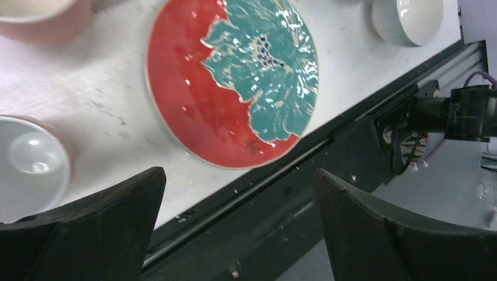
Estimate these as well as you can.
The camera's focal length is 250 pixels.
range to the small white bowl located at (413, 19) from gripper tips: 16.7 in
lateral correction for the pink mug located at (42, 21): left
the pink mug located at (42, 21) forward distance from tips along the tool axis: 2.5 in
